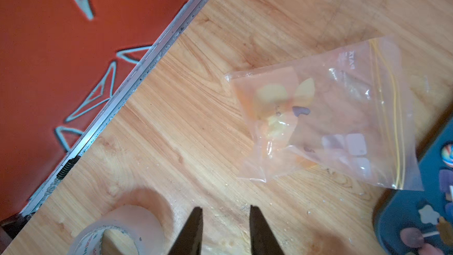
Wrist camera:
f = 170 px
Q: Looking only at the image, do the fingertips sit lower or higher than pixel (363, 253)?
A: Higher.
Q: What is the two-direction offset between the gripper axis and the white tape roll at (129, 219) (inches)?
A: Left 4.4 inches, down 4.2 inches.
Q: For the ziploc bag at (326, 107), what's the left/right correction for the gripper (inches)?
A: Right 5.7 inches.
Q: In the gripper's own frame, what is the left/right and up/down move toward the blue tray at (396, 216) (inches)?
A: Right 8.8 inches, down 4.7 inches.
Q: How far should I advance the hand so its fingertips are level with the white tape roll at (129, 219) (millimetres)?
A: 71 millimetres.
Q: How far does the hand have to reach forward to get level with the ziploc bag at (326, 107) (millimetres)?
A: 160 millimetres.
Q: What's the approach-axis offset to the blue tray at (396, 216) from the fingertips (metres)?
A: 0.083 metres.
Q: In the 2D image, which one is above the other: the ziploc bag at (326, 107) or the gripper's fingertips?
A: The ziploc bag at (326, 107).
